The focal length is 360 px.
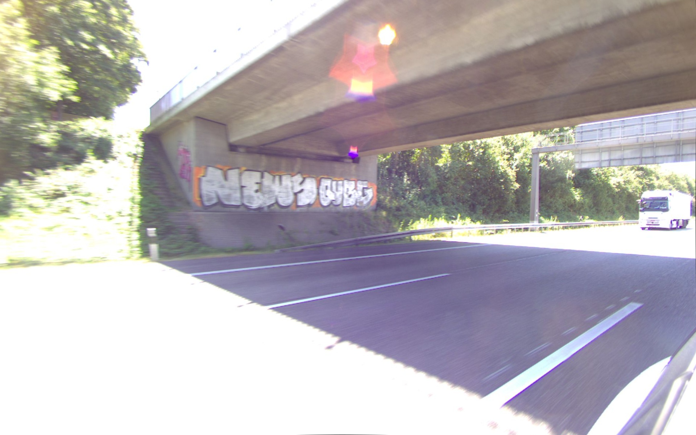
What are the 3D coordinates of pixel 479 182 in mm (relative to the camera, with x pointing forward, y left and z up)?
(33631, -12680, 2806)

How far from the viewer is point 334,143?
24540 millimetres

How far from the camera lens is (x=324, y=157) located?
2548 centimetres

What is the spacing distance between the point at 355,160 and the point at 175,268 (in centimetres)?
1830

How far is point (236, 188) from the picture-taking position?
20.0m

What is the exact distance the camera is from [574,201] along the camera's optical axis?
48.6 meters

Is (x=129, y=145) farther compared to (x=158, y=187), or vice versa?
(x=129, y=145)

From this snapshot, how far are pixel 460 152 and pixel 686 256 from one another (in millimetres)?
21217

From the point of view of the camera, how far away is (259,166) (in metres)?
20.8

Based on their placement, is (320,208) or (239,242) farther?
(320,208)

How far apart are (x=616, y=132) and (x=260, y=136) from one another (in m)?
28.0

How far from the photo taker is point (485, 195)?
34.0m

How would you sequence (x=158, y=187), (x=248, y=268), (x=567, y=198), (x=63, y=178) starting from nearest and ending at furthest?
(x=248, y=268), (x=63, y=178), (x=158, y=187), (x=567, y=198)

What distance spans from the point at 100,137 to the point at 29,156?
11.0 ft

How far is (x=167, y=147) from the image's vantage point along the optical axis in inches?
882

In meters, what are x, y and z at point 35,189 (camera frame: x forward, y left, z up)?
(13.84, 11.83, 0.90)

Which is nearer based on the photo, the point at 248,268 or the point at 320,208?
the point at 248,268

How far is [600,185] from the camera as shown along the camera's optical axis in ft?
176

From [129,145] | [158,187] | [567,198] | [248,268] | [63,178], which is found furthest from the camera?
[567,198]

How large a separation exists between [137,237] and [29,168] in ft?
21.3

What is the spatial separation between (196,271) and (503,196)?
105ft

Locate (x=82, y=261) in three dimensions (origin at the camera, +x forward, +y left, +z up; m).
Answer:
(11.48, 8.32, -1.48)

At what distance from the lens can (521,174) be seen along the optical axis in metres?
37.6
